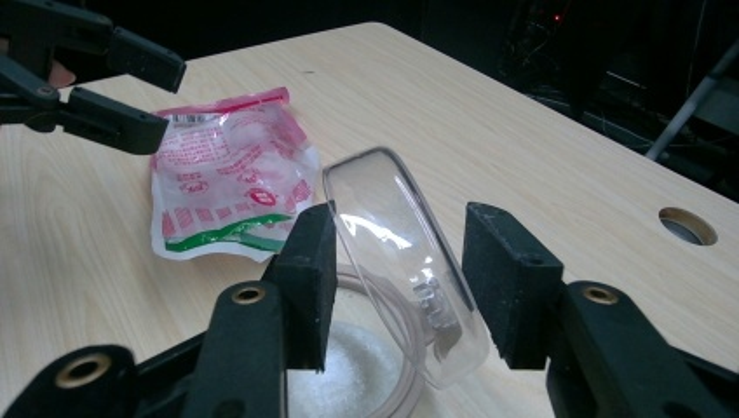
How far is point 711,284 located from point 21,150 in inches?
24.20

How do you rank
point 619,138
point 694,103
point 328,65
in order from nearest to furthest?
point 328,65, point 694,103, point 619,138

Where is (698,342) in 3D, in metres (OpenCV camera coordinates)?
(0.237, 0.095, 0.269)

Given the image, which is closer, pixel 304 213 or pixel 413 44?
pixel 304 213

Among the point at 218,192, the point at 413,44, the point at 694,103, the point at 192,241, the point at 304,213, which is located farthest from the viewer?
the point at 694,103

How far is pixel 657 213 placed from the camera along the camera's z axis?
1.196 feet

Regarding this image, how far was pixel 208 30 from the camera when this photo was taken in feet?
3.26

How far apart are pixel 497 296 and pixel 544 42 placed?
203.5 cm

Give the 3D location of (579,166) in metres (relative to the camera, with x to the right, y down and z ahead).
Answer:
(0.230, -0.047, 0.409)

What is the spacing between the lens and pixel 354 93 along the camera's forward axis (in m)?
0.47

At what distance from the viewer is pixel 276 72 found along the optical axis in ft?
1.63

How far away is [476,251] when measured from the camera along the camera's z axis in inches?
3.82

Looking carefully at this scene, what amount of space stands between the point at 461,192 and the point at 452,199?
1.5 centimetres

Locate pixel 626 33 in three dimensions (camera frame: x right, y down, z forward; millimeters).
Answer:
(876, -597, 1270)

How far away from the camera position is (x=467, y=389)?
0.23 m

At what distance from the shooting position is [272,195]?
28.9cm

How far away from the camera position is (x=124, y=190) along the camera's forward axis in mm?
324

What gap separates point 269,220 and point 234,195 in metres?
0.04

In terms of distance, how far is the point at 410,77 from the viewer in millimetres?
519

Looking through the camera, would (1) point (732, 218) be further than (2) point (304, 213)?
Yes

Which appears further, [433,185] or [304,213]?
[433,185]

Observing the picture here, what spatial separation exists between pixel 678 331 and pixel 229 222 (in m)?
0.33

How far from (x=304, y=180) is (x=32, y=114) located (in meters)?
0.18
